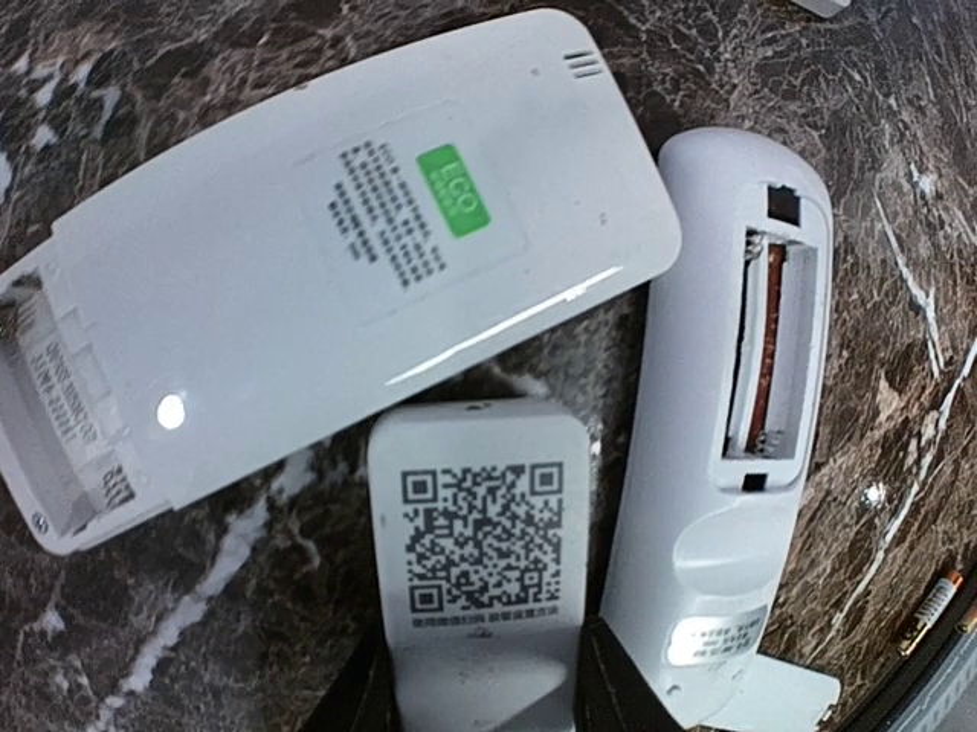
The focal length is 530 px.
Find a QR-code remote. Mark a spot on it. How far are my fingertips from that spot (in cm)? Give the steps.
Where the fingertips would meet: pixel (488, 645), depth: about 9.2 cm
QR-code remote: pixel (483, 548), depth: about 7.9 cm
Forward = object depth - fingertip depth = 7.9 - 9.2 = -1.3 cm
Right of the fingertips: about -0.1 cm
Down from the fingertips: about -2.6 cm
Total distance = sqrt(forward^2 + right^2 + down^2) = sqrt((-1.3)^2 + (-0.1)^2 + (-2.6)^2) = 2.9 cm
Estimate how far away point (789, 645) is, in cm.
12.8
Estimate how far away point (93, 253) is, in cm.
6.8
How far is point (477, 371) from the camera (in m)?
0.100
